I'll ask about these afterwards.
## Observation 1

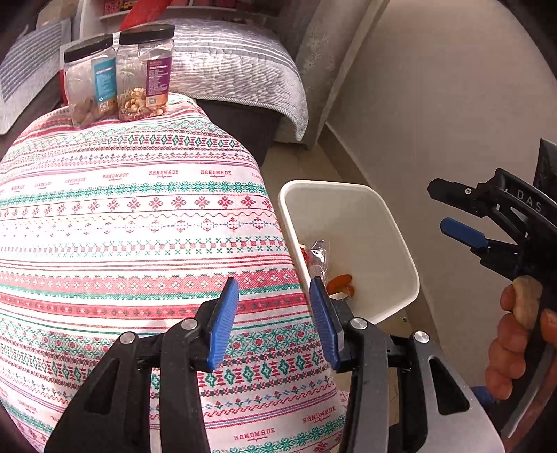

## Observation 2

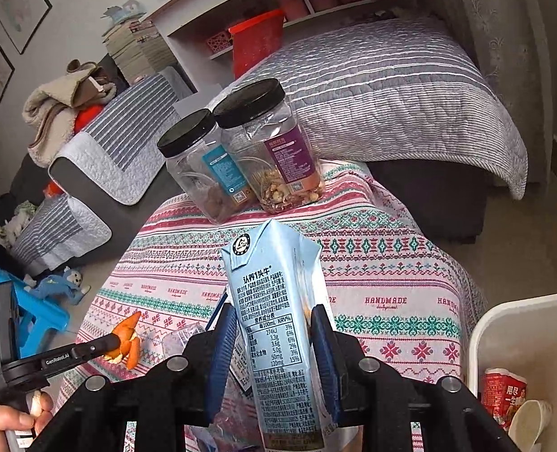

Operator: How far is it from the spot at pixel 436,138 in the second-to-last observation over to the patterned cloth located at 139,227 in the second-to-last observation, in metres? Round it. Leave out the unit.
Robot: 0.70
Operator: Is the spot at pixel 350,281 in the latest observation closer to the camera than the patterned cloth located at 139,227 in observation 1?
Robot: no
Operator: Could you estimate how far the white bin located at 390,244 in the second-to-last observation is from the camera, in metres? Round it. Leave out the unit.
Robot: 0.36
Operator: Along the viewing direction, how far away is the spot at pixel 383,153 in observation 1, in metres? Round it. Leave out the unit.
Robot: 0.63
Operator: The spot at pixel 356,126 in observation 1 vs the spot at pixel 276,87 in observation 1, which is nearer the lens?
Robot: spot at pixel 276,87 in observation 1
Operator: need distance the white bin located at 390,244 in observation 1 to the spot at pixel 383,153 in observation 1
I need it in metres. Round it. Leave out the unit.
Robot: 0.42
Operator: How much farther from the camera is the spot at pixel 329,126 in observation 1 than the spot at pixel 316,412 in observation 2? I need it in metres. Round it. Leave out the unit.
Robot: 0.73
